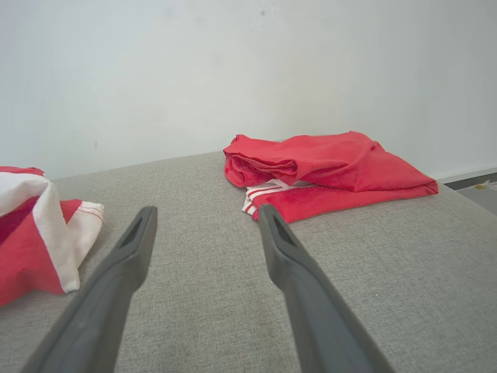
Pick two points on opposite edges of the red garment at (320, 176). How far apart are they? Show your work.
Actual size: about 21.5 cm
Edges: (228, 179), (422, 174)
Apparent size = sqrt((422 - 228)^2 + (179 - 174)^2) = 194 px
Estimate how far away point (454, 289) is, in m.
0.172
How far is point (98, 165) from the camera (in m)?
0.559
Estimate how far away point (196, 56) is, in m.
0.483
